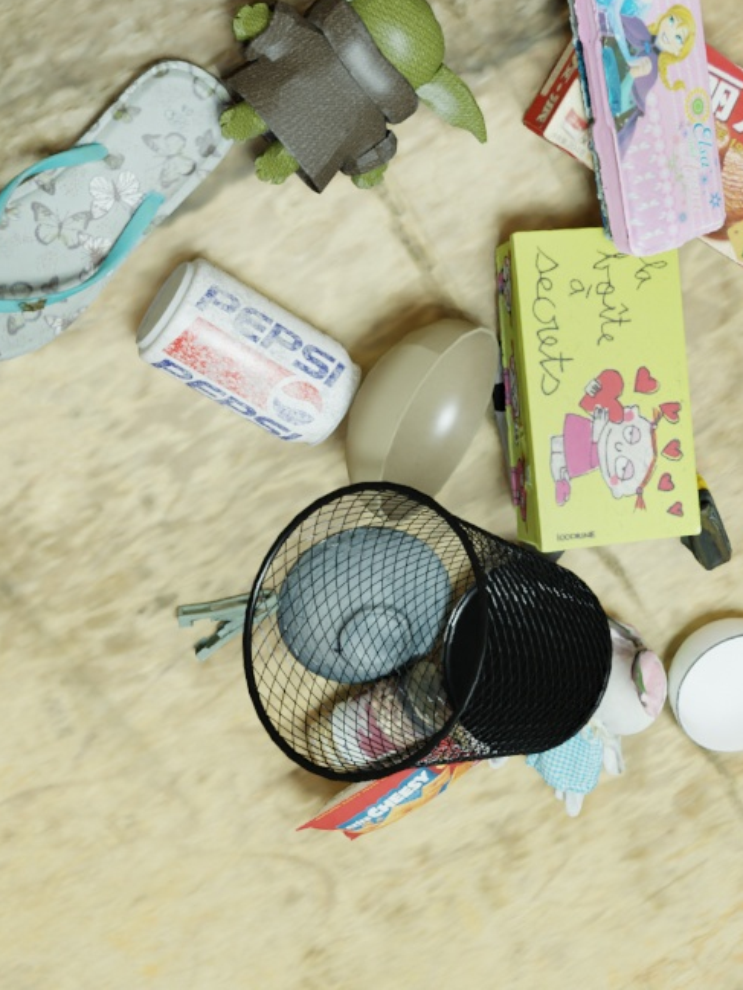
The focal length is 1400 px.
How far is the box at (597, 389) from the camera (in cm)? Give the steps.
Edges: (581, 228), (609, 546)
True size ≈ 22.5 cm
Size in the image = √((609 - 581)² + (546 - 228)²) = 319 px
Distance from the camera = focal length · true size / size in the image = 1400 · 22.5 / 319 = 98.7 cm
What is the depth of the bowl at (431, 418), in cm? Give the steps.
Edges: (432, 322), (431, 495)
True size ≈ 12.1 cm
Size in the image = √((432 - 431)² + (495 - 322)²) = 173 px
Distance from the camera = focal length · true size / size in the image = 1400 · 12.1 / 173 = 97.9 cm
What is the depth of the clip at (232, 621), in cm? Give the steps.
Edges: (178, 622), (277, 604)
True size ≈ 7.5 cm
Size in the image = √((277 - 178)² + (622 - 604)²) = 101 px
Distance from the camera = focal length · true size / size in the image = 1400 · 7.5 / 101 = 104.0 cm
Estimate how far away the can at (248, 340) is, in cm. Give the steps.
Edges: (155, 298), (346, 413)
True size ≈ 15.1 cm
Size in the image = √((346 - 155)² + (413 - 298)²) = 223 px
Distance from the camera = focal length · true size / size in the image = 1400 · 15.1 / 223 = 94.8 cm
